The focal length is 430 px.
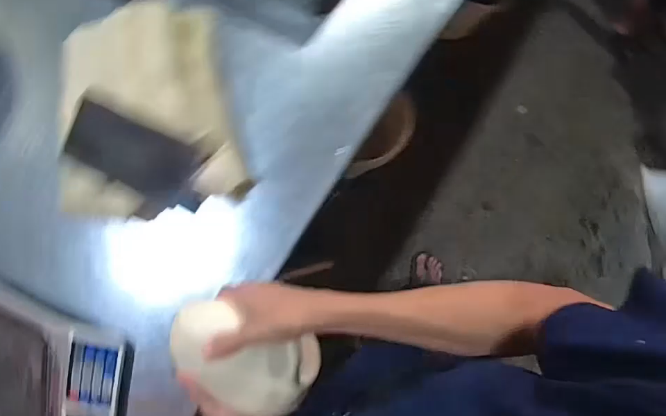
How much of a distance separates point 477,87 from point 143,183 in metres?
1.383

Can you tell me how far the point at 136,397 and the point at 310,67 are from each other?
619 mm

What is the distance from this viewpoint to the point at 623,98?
1.540 m

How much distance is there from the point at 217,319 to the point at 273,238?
215 mm

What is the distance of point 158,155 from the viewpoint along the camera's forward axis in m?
0.564

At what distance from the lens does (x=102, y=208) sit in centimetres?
57.6

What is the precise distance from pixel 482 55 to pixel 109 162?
1478 millimetres

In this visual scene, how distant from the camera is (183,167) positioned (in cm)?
58.3

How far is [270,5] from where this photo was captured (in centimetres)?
68.4

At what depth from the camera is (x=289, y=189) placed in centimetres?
66.6

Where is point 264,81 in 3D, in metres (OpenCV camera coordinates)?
(-0.116, -0.208, 0.677)

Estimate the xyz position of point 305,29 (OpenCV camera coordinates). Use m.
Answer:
(-0.052, -0.306, 0.688)

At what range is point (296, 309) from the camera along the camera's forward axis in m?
0.419

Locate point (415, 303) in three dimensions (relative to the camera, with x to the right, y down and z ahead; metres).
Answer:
(0.077, 0.090, 0.390)

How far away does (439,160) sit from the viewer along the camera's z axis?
1574 mm

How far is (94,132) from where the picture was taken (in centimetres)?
53.1
